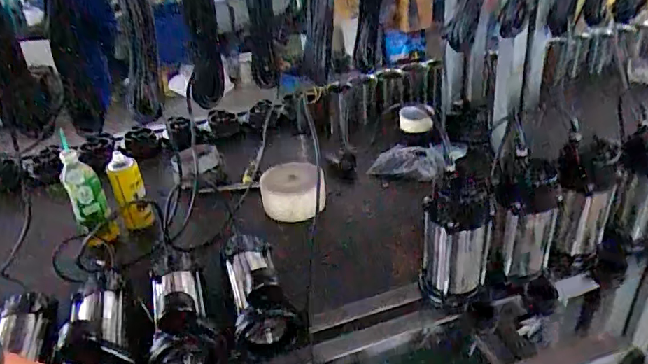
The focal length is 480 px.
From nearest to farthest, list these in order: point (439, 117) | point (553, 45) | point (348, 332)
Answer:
1. point (348, 332)
2. point (439, 117)
3. point (553, 45)

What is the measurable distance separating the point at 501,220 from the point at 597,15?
72.1cm

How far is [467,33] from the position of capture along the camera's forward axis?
3.828 ft

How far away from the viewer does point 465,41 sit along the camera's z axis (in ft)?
3.871

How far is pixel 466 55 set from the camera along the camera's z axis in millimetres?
1218

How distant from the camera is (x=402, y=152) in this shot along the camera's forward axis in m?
1.246

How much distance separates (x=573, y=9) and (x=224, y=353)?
3.563 ft

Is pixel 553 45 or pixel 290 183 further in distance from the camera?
pixel 553 45

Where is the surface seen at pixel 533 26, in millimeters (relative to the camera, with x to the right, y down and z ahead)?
(487, -362, 1127)

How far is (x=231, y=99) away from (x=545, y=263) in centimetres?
110.0

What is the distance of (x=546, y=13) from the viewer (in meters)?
1.126

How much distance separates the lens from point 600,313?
988 millimetres

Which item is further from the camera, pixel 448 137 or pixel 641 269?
pixel 448 137

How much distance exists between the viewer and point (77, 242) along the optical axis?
38.65 inches

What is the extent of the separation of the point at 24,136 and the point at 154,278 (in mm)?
378

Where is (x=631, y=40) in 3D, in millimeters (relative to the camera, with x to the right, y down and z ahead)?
(1098, -503, 1730)

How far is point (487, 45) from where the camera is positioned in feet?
4.045

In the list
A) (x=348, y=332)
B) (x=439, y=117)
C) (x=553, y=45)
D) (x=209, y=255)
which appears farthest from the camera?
(x=553, y=45)

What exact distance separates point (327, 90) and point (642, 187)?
2.458 ft

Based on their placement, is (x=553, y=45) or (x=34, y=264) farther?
(x=553, y=45)

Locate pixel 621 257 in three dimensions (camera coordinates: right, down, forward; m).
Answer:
(0.580, 0.147, 0.946)

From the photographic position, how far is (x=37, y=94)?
0.878 m

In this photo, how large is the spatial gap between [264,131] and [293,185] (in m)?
0.416
